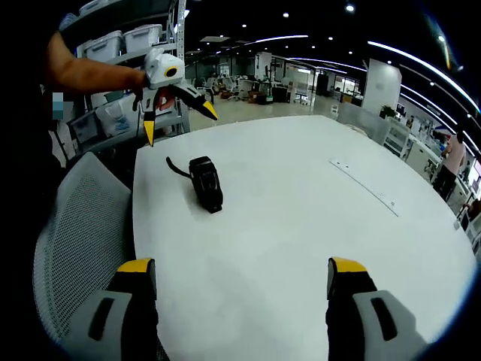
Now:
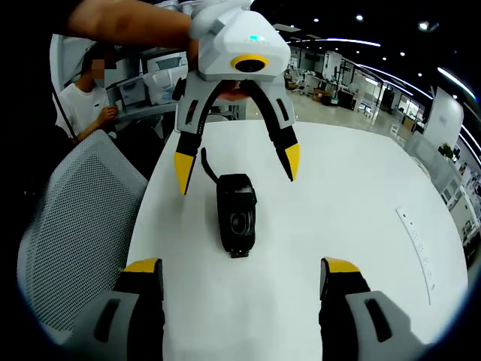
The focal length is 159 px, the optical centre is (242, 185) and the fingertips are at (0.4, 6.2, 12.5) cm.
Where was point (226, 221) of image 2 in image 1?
[199, 184]
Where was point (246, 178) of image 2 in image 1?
[206, 158]
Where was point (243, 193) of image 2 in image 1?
[206, 164]
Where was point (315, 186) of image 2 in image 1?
[259, 161]
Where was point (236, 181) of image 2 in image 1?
[203, 161]
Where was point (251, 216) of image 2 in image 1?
[215, 177]
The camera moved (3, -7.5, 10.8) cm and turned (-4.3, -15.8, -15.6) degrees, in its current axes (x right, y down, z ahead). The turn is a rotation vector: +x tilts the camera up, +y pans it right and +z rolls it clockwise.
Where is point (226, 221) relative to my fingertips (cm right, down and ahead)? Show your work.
In image 1: (199, 184)
Lens distortion: small
Corrected for the turn = (199, 184) rotated by (4.3, 15.8, 15.6) degrees = (247, 167)
Disparity in y = 167 - 221 = -54 px
Pixels from centre = 167 - 185 = -18 px
Depth = (focal length · move down - pixels from centre · move ahead) / disparity = (159 · (-7.5) - (-18) · 10.8) / (-54) = (-1192.5 - (-194.4)) / (-54) = -998.1 / (-54) = 18.5 cm
Right of the camera = (x - centre x) · depth / focal length = (226 - 242) · 18.5 / 159 = -1.9 cm
Down from the camera = (y - centre y) · depth / focal length = (221 - 185) · 18.5 / 159 = 4.2 cm
Offset = (right, down, depth) - fingertips = (-1.9, 4.2, 18.5) - (0.4, 6.2, 12.5) = (-2.3, -2.0, 6.0) cm
Between the fingers? no
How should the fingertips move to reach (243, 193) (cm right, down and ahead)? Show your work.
In image 1: (206, 164)
Lens distortion: small
Corrected for the turn = (206, 164) rotated by (4.3, 15.8, 15.6) degrees = (258, 149)
Disparity in y = 149 - 193 = -44 px
Pixels from centre = 149 - 185 = -36 px
Depth = (focal length · move down - pixels from centre · move ahead) / disparity = (159 · (-7.5) - (-36) · 10.8) / (-44) = (-1192.5 - (-388.8)) / (-44) = -803.7 / (-44) = 18.3 cm
Right of the camera = (x - centre x) · depth / focal length = (243 - 242) · 18.3 / 159 = 0.1 cm
Down from the camera = (y - centre y) · depth / focal length = (193 - 185) · 18.3 / 159 = 0.9 cm
Offset = (right, down, depth) - fingertips = (0.1, 0.9, 18.3) - (0.4, 6.2, 12.5) = (-0.3, -5.3, 5.8) cm
Between the fingers? no
